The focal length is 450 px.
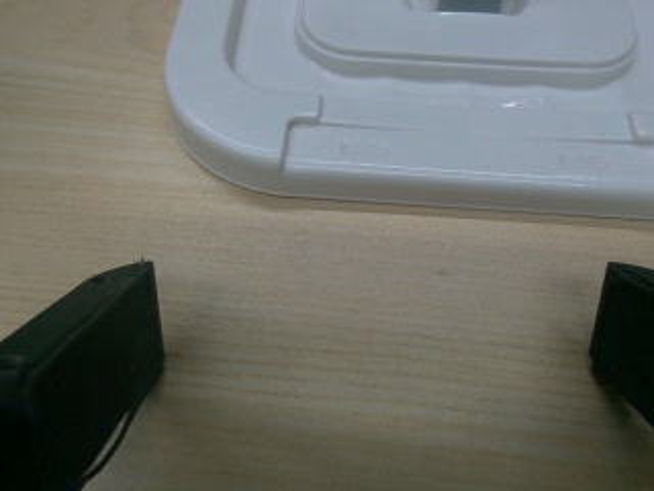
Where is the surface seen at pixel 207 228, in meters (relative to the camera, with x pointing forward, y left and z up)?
(0.111, 0.030, 0.004)

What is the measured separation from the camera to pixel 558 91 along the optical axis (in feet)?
0.399

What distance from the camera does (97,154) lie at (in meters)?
0.122

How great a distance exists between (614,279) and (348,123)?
6.8 cm

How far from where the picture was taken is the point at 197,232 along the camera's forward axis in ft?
0.363

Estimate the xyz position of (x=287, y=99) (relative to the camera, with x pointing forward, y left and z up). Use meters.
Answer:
(0.113, 0.010, 0.037)

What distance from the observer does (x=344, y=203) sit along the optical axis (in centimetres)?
11.3

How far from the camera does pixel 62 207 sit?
115mm

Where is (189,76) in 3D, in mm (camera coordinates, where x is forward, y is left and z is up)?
(117, 36, 44)

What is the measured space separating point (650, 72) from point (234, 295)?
0.131 metres

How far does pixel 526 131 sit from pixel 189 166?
0.089 metres

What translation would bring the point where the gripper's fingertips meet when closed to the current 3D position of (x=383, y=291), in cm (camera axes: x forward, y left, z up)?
(-1.0, -0.2, -0.4)

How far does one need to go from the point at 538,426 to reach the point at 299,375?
0.049 meters

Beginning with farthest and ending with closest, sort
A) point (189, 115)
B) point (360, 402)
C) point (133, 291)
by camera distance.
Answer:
point (189, 115) → point (360, 402) → point (133, 291)

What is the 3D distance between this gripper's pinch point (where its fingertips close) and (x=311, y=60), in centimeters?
6.3

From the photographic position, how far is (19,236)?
111mm

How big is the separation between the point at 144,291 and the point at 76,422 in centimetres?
2.2

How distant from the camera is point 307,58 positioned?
12.8cm

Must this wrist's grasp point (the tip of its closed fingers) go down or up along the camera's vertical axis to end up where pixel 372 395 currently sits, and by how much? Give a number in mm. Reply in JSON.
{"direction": "down", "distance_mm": 25}

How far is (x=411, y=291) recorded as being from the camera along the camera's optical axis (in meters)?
0.102

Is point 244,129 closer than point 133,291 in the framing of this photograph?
No

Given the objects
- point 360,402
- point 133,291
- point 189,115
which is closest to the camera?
point 133,291

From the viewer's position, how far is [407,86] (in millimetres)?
124

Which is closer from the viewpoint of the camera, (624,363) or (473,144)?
(624,363)

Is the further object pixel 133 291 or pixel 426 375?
pixel 426 375

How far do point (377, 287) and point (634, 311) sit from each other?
5.0 centimetres

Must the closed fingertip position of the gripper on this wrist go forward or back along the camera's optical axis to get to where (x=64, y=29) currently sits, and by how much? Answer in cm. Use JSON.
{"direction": "forward", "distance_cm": 3.4}
